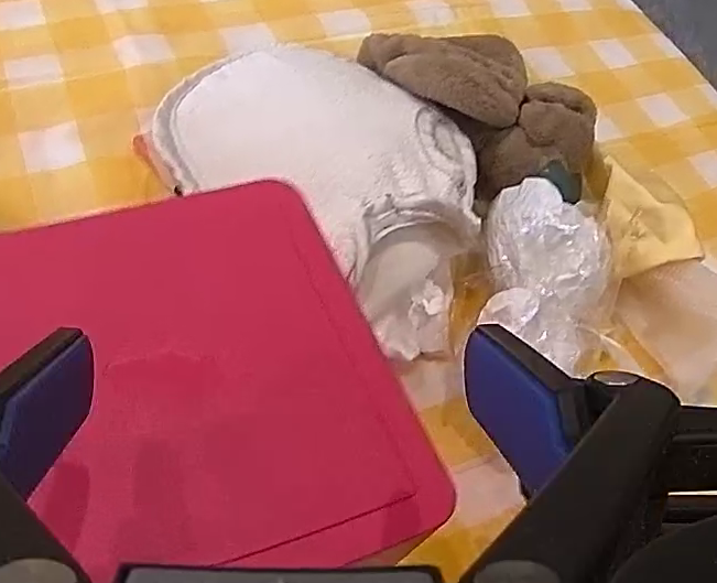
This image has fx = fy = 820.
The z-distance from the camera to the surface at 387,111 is 0.350 m.
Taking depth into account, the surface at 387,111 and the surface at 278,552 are 0.216 m apart.
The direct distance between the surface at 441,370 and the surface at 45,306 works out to 0.195 m.
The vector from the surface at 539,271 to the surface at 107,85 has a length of 0.236 m.
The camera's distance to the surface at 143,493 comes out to 0.188 m.
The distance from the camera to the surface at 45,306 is 0.207 m.
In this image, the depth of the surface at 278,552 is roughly 0.188 m.
